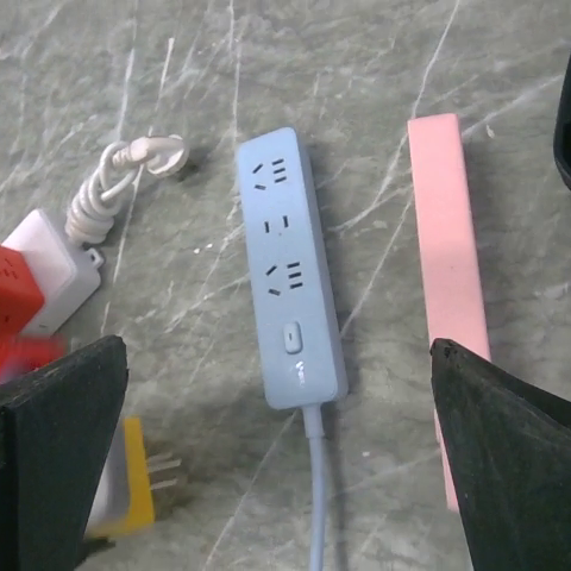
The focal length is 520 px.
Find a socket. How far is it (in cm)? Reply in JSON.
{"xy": [292, 288], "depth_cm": 30.3}
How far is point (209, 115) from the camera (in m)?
0.39
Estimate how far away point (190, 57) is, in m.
0.41
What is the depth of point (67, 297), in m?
0.38
